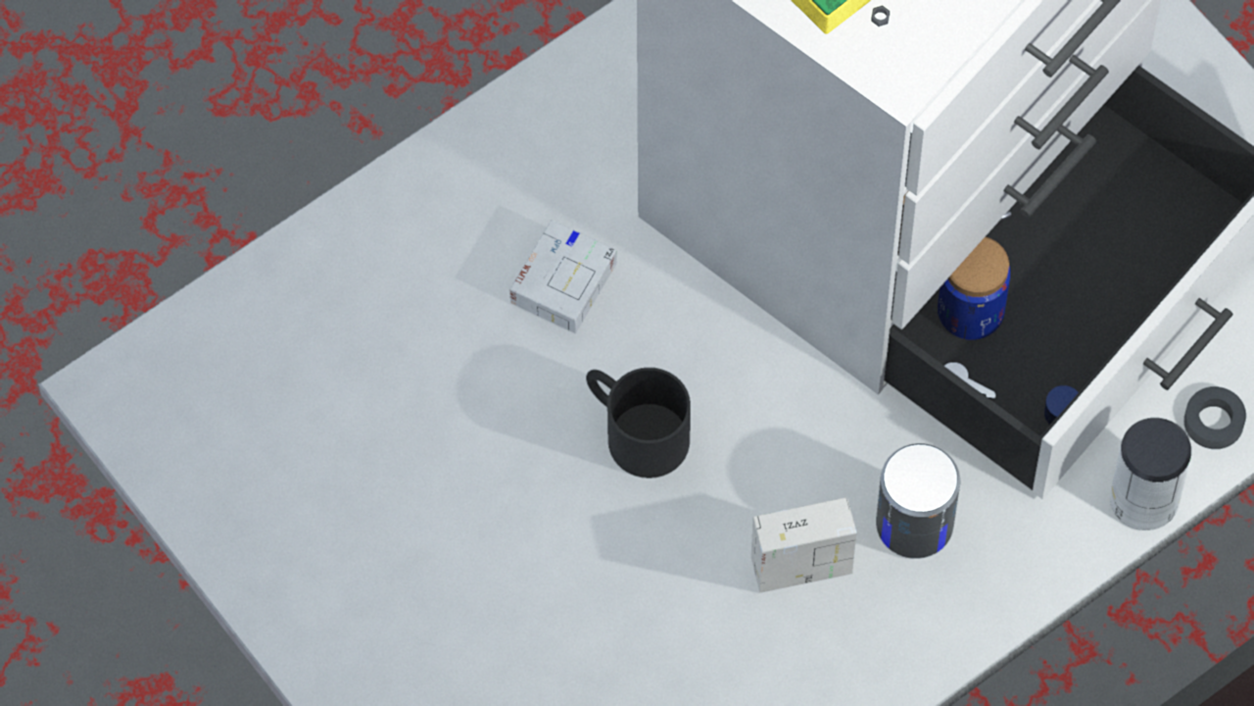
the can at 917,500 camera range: 14.2 feet
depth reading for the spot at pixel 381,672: 14.3 feet
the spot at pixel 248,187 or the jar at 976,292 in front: the jar at 976,292
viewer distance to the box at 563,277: 14.8 feet
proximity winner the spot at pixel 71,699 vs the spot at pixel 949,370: the spot at pixel 949,370
